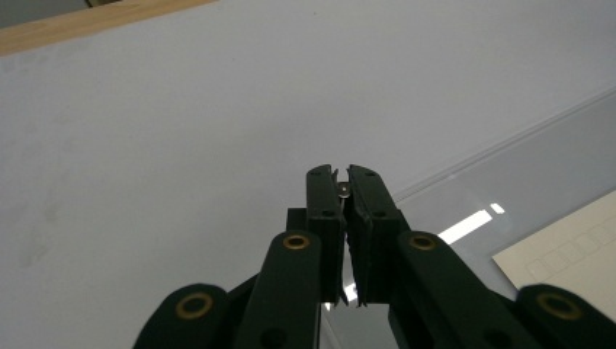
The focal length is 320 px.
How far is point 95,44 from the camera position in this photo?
25.1cm

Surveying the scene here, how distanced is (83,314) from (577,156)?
0.891 feet

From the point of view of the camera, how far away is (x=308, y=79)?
0.224m

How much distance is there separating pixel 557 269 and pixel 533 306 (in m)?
0.120

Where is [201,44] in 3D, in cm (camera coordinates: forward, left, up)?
(24.9, 8.5, 10.3)

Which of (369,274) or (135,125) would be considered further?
(135,125)

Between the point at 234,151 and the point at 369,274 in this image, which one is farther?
the point at 234,151

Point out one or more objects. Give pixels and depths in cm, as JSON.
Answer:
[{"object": "sheet", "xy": [552, 162], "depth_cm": 18.0}]

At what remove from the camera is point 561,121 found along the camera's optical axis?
19.7 centimetres

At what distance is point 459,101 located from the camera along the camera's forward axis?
20.9 centimetres

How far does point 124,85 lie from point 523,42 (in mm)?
302

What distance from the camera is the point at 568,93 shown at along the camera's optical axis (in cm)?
21.0

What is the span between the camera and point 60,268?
15.3cm

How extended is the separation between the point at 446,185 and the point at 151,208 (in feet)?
0.530

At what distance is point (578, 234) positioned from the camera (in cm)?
15.6

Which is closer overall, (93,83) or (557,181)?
(557,181)

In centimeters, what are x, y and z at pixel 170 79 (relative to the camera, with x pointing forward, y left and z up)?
(22.7, 10.0, 6.9)

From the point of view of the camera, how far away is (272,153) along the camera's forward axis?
7.43 inches
